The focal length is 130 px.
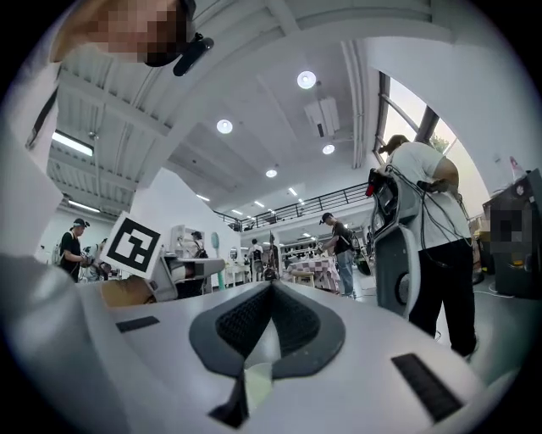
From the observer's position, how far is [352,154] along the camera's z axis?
5.25 m

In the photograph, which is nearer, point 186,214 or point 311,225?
point 186,214

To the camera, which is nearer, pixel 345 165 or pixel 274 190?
pixel 345 165

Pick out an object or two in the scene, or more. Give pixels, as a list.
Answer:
- person (428, 220)
- teal-headed toothbrush (213, 241)

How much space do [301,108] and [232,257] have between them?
6.20 meters

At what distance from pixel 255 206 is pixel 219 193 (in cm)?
248.7

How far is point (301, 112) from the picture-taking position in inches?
154.02

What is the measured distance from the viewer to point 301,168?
245.67 inches

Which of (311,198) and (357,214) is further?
(311,198)

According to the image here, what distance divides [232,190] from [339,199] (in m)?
6.19

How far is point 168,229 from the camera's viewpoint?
286.2 cm

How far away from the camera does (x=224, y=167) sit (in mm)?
6148

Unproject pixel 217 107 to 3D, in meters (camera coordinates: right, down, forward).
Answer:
(-1.903, -3.844, 3.436)

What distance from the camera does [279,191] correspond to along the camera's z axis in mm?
6708

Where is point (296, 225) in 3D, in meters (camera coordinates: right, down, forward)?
(1.138, 0.372, 5.799)

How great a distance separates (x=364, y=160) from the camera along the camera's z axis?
4871mm

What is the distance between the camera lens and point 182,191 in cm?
349.1

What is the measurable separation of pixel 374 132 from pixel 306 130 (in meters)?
2.69
